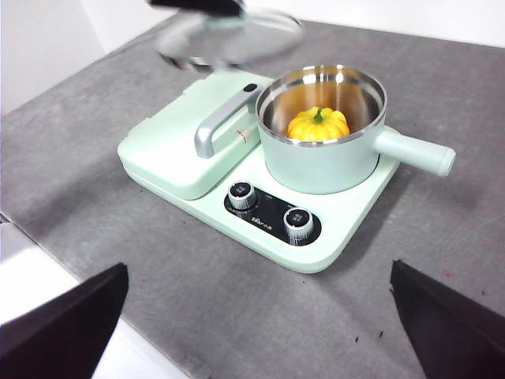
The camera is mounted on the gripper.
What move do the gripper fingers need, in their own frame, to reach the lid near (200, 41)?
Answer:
left by 6.9 centimeters, up by 8.1 centimeters and forward by 35.6 centimeters
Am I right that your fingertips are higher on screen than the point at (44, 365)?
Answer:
yes
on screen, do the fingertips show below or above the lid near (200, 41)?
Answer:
below
